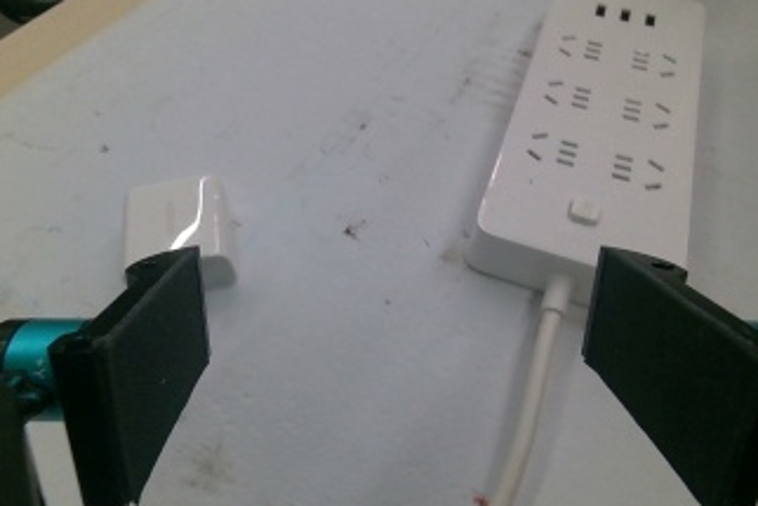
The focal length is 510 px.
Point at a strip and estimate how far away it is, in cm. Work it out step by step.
Location: (599, 118)
Endpoints: (513, 113), (692, 171)
Apparent span = √((692 − 513)² + (171 − 113)²) = 188 px
Actual span ≈ 8.7 cm
Distance = focal length × actual span ÷ apparent span = 510 × 8.7 ÷ 188 = 23.6 cm
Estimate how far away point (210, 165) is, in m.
0.283
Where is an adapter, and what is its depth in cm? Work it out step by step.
Location: (182, 229)
Endpoints: (125, 232), (231, 232)
Apparent span = 231 − 125 = 106 px
Actual span ≈ 4.9 cm
Distance = focal length × actual span ÷ apparent span = 510 × 4.9 ÷ 106 = 23.6 cm
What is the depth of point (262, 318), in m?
0.229
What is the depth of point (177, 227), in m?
0.236
